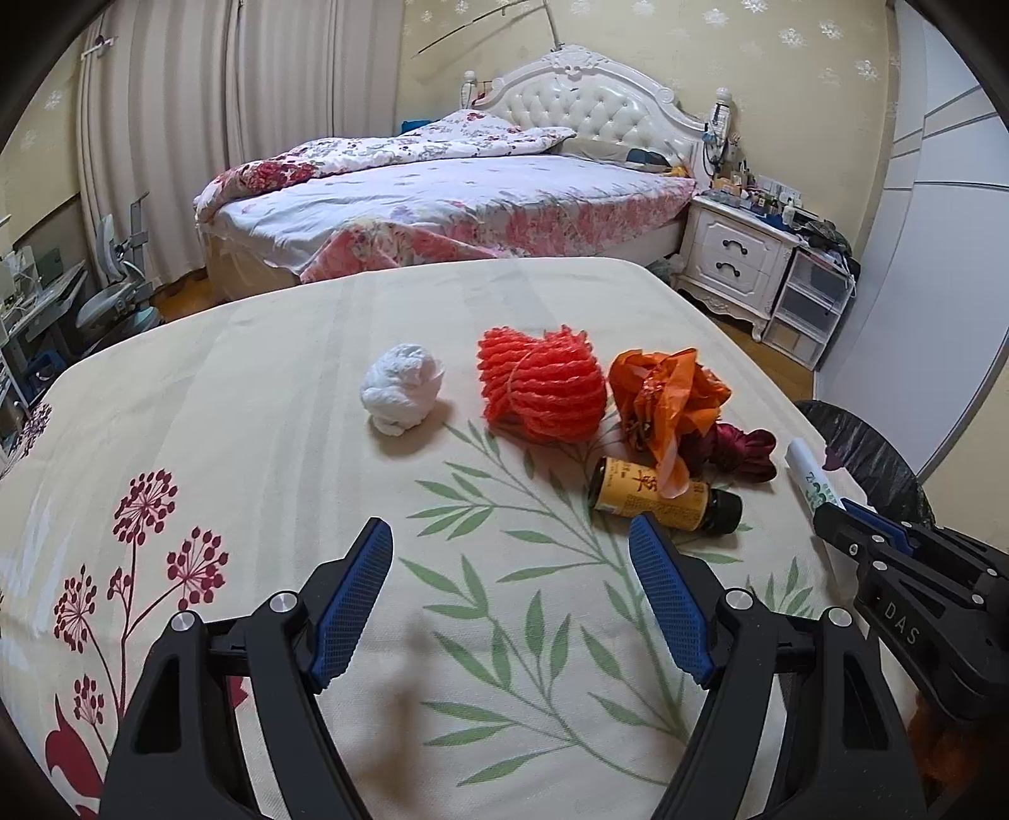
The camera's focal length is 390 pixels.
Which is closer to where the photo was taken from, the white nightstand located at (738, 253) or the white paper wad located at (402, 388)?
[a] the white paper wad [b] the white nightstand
a
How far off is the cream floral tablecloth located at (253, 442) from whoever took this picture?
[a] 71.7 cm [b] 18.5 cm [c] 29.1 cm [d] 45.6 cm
b
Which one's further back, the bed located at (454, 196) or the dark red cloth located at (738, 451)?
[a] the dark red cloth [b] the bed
b
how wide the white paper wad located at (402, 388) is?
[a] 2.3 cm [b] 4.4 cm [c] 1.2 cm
b
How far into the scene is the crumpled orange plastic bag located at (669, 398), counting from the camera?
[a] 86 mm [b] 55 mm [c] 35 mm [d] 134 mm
d
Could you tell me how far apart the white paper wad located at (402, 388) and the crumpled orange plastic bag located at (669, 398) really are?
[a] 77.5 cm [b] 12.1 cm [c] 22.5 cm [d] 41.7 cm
b
